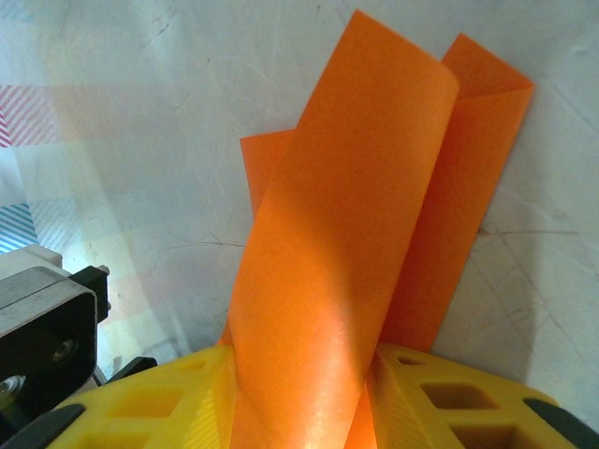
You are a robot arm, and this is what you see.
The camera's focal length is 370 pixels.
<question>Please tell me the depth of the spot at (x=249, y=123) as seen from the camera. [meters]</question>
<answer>0.109</answer>
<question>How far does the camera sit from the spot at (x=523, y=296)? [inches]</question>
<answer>2.5</answer>
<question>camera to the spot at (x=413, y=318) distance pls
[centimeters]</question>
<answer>7.9</answer>
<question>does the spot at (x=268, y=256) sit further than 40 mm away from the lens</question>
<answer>yes</answer>
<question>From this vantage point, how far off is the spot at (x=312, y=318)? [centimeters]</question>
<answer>7.4</answer>
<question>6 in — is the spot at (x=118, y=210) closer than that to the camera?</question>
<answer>no</answer>
